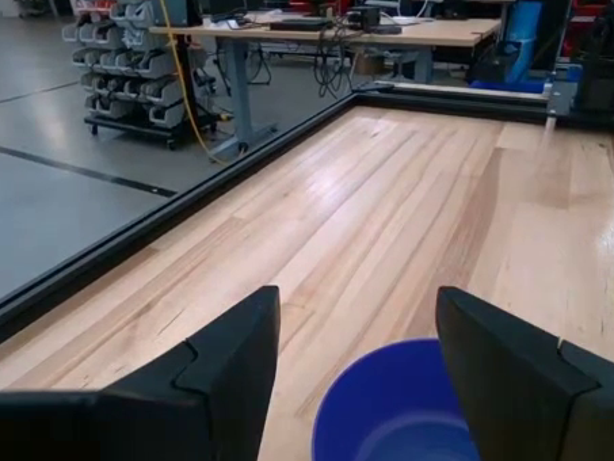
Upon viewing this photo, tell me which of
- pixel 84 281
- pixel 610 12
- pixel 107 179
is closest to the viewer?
pixel 84 281

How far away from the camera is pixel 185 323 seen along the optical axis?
311 millimetres

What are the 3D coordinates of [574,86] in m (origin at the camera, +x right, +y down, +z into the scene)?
(0.438, -0.237, 0.701)

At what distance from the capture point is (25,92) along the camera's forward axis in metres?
4.103

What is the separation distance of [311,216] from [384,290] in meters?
0.134

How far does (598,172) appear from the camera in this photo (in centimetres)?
49.2

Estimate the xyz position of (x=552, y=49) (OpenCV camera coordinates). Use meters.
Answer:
(1.759, -1.298, 3.070)

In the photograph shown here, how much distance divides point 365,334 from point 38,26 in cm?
709.1

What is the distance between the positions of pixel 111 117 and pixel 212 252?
10.726ft

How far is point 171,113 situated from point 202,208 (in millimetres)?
2803

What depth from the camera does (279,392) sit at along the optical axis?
0.256 meters

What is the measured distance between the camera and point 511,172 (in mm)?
505

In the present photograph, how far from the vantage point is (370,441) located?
0.224 meters

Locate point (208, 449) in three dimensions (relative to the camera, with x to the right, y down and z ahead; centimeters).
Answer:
(-1.4, 3.0, 6.0)

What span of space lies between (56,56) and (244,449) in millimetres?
6111

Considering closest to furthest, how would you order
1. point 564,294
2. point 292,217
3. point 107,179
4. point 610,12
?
point 564,294 < point 292,217 < point 610,12 < point 107,179

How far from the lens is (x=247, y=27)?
8.136ft

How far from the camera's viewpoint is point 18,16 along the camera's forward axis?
598.2cm

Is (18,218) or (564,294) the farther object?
(18,218)

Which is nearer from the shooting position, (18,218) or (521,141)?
(521,141)

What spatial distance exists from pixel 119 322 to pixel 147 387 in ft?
0.921

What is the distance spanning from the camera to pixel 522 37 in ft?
9.133
